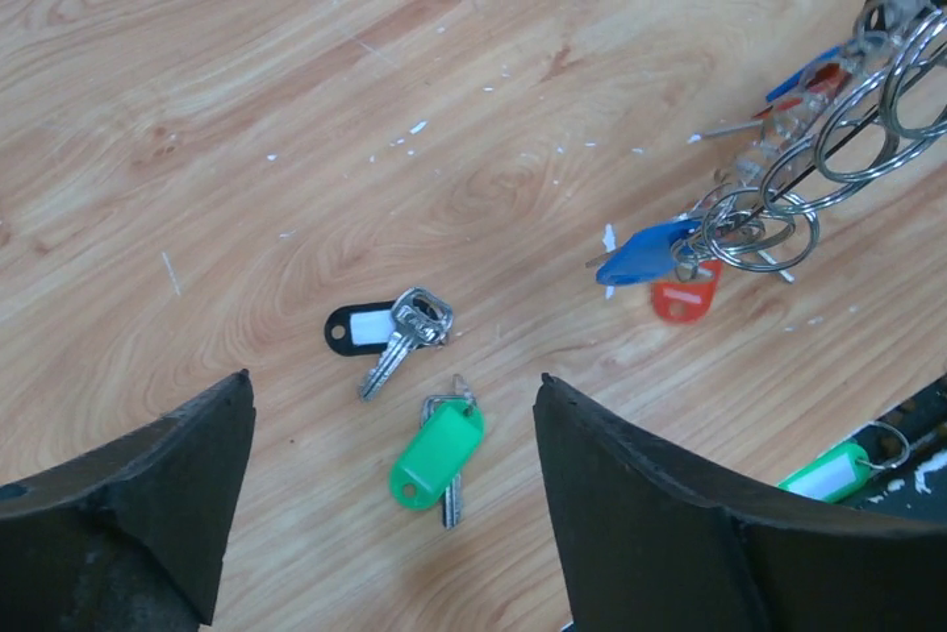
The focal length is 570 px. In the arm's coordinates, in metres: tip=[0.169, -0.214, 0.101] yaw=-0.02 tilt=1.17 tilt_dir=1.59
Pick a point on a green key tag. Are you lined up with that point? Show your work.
Green key tag: pixel (429, 464)
Spot straight below the gripper: (409, 422)
Error right in the image ≈ 0.007 m
Error up in the image ≈ -0.017 m
Image right, in the arm's axes = (cos(yaw), sin(yaw)) = (cos(-0.02), sin(-0.02)) = (1.000, -0.020)
Image up, in the arm's axes = (-sin(yaw), cos(yaw)) = (0.020, 1.000)
Move = error right × image right + error up × image up = 0.007 × (1.000, -0.020) + (-0.017) × (0.020, 1.000) = (0.007, -0.017) m
New position = tip + move = (0.169, -0.214) + (0.007, -0.017) = (0.176, -0.231) m
Distance to move = √(0.007² + (-0.017)²) = 0.018 m
Lined up (within 0.02 m)? 0.018 < 0.02, so yes
